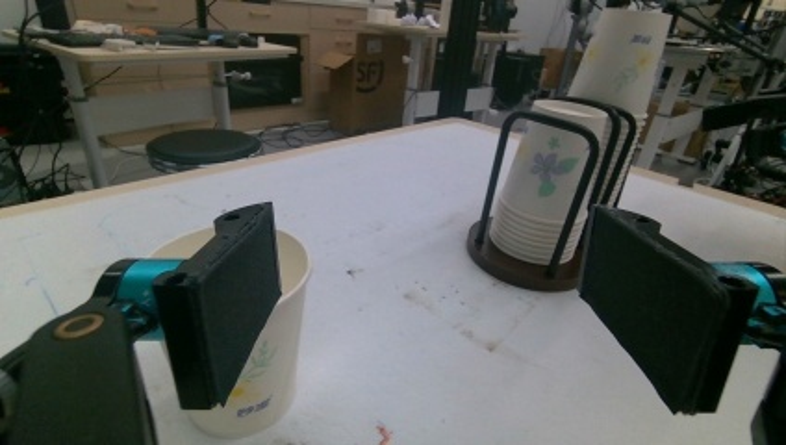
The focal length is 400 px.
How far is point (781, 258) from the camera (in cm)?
40.1
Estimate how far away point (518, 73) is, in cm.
367.6
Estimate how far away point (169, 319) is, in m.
0.07
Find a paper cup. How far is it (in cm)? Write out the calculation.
Pixel: (618, 69)
Opposite edges: (587, 46), (657, 65)
Apparent span = √((657 - 587)² + (65 - 46)²) = 73 px
Real span ≈ 5.7 cm
Distance = focal length × real span / apparent span = 400 × 5.7 / 73 = 31.2 cm
